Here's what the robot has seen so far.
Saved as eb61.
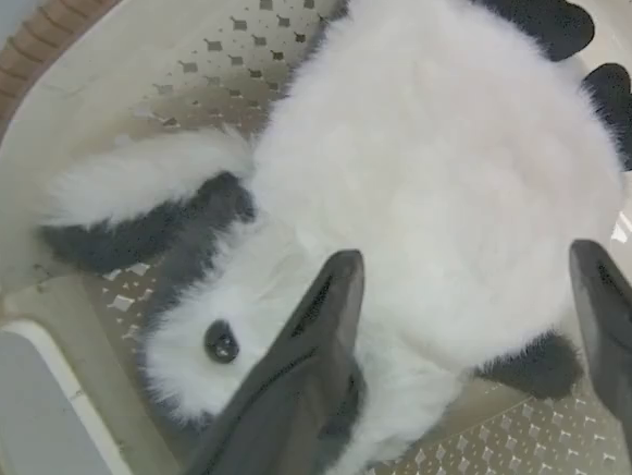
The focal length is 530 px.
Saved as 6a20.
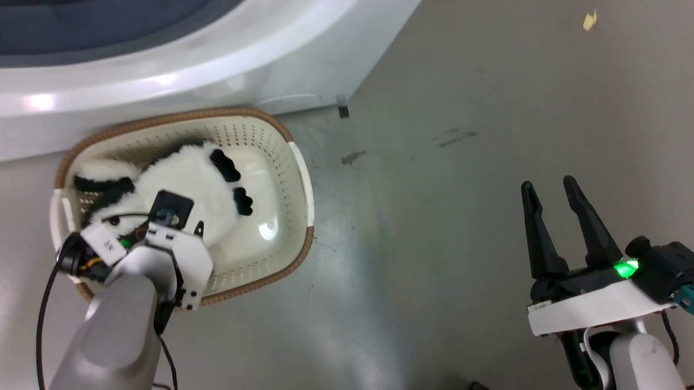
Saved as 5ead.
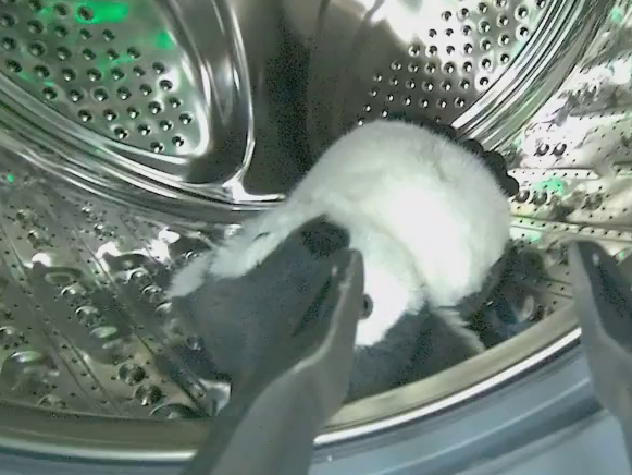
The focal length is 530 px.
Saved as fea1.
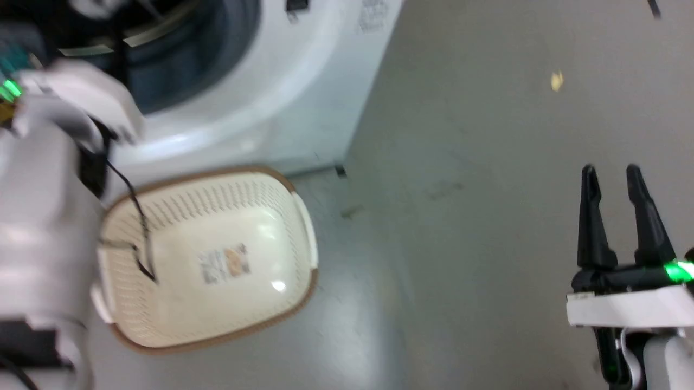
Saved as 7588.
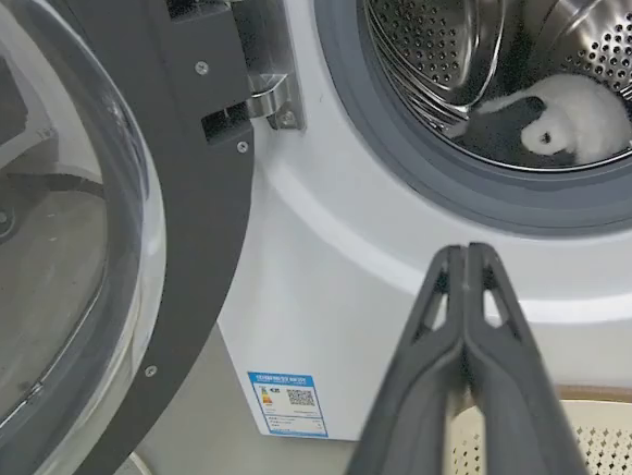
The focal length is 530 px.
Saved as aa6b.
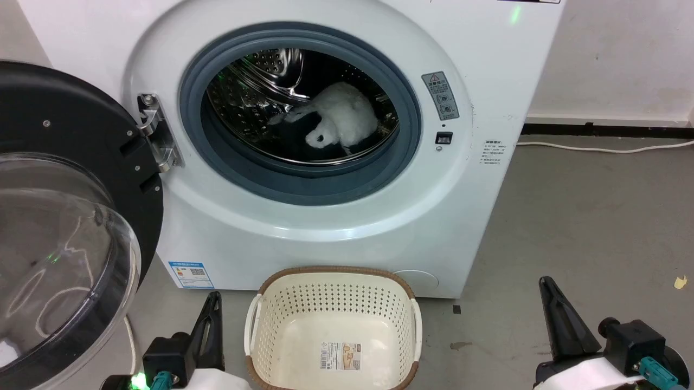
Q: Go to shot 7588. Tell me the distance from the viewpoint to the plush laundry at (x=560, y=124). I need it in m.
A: 0.443 m.
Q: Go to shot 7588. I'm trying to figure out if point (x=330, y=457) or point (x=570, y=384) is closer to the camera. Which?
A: Point (x=570, y=384).
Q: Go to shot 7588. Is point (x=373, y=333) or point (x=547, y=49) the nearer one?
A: Point (x=547, y=49).
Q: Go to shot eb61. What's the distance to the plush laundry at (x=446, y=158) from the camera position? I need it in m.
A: 0.174 m.
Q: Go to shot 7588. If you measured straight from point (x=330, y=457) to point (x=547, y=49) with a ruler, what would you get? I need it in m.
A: 0.501 m.
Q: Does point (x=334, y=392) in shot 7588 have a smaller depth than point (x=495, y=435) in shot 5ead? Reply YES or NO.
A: NO.
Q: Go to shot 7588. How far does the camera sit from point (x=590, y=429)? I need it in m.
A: 0.479 m.
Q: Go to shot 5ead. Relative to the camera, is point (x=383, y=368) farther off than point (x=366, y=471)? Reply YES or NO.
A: YES.
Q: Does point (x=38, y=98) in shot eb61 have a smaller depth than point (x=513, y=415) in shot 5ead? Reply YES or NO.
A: NO.
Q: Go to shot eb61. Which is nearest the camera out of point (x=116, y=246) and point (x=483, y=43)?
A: Point (x=483, y=43).
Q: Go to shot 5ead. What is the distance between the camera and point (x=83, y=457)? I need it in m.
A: 0.188 m.
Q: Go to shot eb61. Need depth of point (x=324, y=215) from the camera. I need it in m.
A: 0.191 m.
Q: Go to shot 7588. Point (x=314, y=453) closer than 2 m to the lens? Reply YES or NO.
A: YES.
